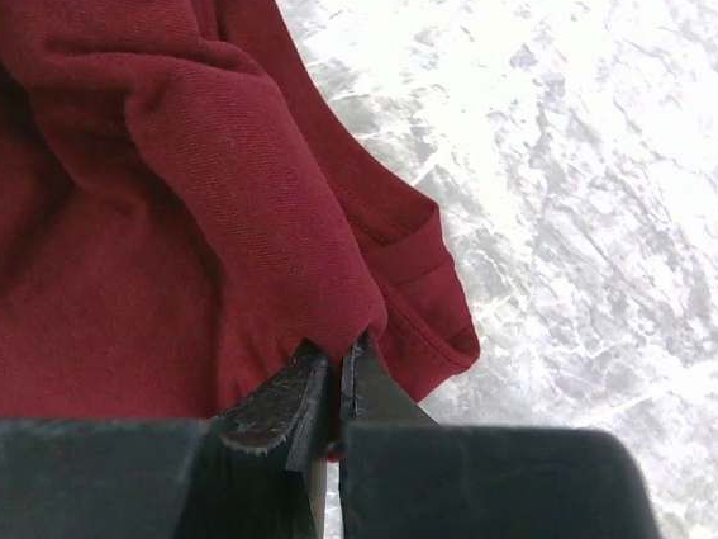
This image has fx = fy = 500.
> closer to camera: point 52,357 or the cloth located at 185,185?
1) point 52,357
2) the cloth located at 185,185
2
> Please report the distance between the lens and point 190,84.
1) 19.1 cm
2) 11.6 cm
2
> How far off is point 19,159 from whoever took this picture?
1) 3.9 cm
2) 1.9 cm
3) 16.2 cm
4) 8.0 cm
3
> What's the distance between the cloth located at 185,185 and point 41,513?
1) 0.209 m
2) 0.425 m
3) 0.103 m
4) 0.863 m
3
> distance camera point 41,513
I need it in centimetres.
3.0 cm.
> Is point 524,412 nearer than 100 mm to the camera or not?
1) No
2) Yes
1
